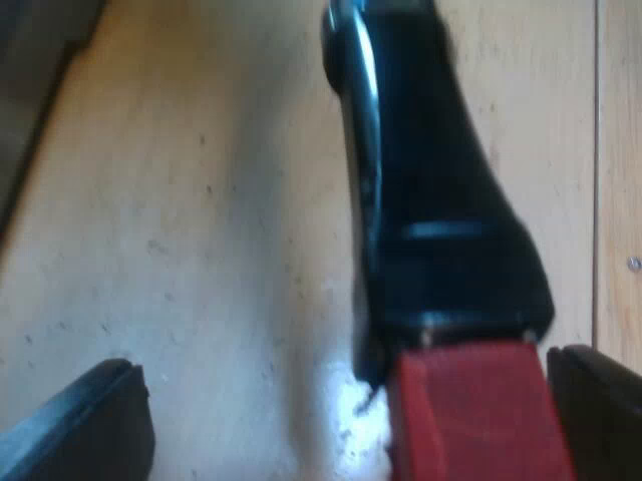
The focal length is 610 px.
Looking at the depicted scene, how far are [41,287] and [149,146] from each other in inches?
2.92

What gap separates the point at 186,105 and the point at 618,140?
0.20 meters

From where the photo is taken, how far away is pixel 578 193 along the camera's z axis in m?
0.27

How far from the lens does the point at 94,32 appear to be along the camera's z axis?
28.5 cm

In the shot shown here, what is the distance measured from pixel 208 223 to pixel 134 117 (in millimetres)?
62

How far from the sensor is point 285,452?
0.737ft

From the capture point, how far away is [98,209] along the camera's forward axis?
25.5 centimetres

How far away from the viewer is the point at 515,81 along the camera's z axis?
292 mm

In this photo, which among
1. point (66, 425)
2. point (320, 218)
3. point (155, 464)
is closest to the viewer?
point (66, 425)

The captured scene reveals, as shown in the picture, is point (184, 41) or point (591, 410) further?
point (184, 41)

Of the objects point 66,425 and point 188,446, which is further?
point 188,446

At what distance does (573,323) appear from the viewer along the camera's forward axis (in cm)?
24.9

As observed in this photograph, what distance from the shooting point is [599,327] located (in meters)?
0.25

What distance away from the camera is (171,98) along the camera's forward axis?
10.91 inches

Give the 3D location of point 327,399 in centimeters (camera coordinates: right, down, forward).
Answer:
(-0.1, 5.5, 23.2)

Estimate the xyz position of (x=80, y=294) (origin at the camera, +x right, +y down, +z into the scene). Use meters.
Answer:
(-0.098, 0.015, 0.241)

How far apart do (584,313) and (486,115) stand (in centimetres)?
10.0

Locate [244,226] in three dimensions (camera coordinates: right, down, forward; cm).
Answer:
(-3.6, -1.2, 25.6)

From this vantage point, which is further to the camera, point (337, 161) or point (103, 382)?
point (337, 161)

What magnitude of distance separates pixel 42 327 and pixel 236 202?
90 mm

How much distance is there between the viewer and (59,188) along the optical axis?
0.26m

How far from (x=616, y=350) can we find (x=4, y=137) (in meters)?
0.25

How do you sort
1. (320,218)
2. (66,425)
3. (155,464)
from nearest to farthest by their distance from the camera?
(66,425), (155,464), (320,218)
